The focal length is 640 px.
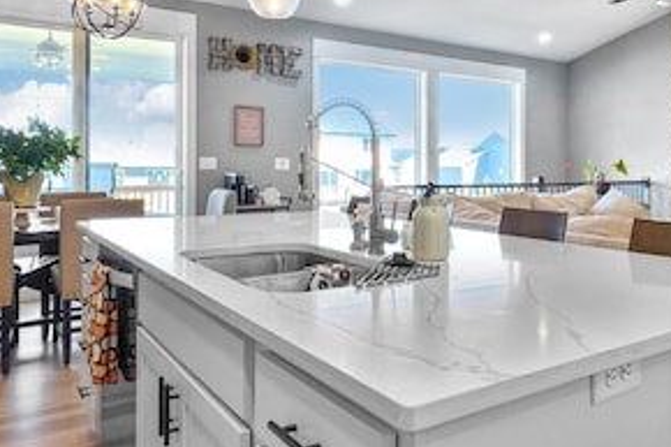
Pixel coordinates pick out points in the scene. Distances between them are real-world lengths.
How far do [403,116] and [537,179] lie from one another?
7.31 feet

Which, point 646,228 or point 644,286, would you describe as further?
point 646,228

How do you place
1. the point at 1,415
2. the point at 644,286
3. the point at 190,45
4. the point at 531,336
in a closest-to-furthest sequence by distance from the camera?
the point at 531,336
the point at 644,286
the point at 1,415
the point at 190,45

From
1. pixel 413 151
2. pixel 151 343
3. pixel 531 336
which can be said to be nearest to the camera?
pixel 531 336

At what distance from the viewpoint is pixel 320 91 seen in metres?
6.99

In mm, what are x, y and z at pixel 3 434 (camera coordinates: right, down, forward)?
(-1331, 833, 3019)

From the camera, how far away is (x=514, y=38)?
769 centimetres

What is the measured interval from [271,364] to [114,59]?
5381 millimetres

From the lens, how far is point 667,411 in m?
1.13

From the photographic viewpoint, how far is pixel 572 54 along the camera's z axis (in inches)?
333

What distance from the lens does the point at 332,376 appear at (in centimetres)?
90

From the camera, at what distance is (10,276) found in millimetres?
3700

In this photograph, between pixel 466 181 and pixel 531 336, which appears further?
pixel 466 181

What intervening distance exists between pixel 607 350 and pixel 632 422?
0.73 ft

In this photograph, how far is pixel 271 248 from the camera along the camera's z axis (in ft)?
6.88

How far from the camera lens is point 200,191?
20.8 ft

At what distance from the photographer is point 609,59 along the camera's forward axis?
814 cm

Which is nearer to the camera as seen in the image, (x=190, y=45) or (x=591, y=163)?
(x=190, y=45)

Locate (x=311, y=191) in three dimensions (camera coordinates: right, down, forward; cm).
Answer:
(-8, -14, 261)

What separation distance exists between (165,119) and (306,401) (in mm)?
5522

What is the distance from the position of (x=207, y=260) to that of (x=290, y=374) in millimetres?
910

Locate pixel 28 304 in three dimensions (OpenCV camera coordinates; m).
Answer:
(-2.36, 0.58, 5.62)

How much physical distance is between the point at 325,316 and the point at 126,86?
17.5 feet
